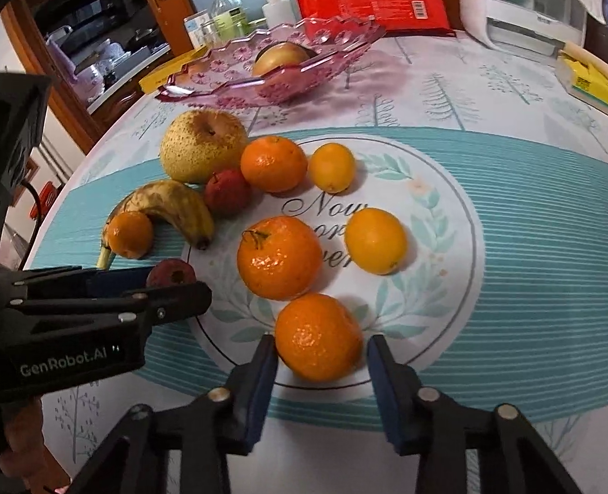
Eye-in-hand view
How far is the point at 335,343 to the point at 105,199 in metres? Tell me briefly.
I get 0.347 m.
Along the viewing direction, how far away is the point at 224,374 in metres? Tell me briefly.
0.136 m, roughly.
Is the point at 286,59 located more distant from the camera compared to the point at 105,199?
No.
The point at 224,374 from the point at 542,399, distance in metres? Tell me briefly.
About 0.175 m.
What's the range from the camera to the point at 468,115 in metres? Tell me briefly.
0.213 m, roughly.
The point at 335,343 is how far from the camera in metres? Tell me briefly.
About 0.102 m.
